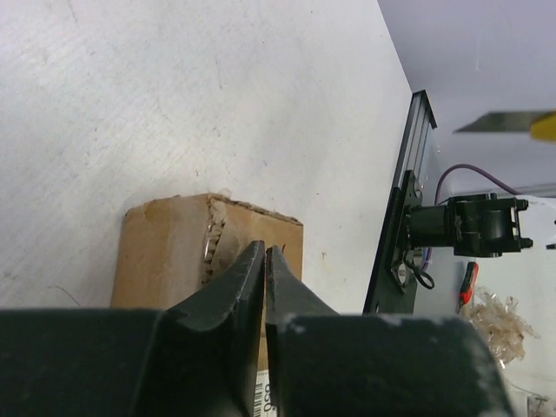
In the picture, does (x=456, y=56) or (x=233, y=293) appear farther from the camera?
(x=456, y=56)

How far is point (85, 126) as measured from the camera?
0.575ft

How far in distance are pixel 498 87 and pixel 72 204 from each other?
0.705 m

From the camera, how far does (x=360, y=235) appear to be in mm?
408

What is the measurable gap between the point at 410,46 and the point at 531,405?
2.965 ft

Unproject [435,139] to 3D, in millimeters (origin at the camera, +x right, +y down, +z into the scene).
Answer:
(338, -155, 720)

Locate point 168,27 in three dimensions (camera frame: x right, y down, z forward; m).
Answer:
(-0.070, -0.121, 0.221)

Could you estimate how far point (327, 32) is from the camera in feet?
1.281

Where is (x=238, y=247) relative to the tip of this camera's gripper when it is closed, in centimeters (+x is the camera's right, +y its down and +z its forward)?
(-1.2, -0.1, 0.7)

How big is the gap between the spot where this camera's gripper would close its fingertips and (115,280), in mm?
88

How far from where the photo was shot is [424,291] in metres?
0.579

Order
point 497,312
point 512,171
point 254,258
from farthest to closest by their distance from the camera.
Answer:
point 497,312 → point 512,171 → point 254,258

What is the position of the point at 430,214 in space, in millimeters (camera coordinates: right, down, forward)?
(222, 3, 489)

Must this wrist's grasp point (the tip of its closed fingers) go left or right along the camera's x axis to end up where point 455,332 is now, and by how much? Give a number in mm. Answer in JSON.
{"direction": "right", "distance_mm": 22}

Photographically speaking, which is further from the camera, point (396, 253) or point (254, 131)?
point (396, 253)

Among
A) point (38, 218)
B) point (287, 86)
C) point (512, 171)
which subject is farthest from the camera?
point (512, 171)

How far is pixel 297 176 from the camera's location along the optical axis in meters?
0.318

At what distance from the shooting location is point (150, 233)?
17.1cm

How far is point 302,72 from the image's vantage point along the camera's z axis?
1.119 ft

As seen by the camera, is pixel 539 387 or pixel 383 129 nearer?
pixel 383 129

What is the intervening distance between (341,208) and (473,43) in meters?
0.431

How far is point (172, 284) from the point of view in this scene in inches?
5.95

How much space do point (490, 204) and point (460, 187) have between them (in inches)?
17.06

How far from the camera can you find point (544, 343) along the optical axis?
3.184ft

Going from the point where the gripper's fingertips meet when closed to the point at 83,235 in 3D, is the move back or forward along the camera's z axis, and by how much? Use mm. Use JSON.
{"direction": "forward", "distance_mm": 21}

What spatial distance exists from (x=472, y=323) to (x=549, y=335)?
40.6 cm

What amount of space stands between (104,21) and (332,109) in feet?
0.820
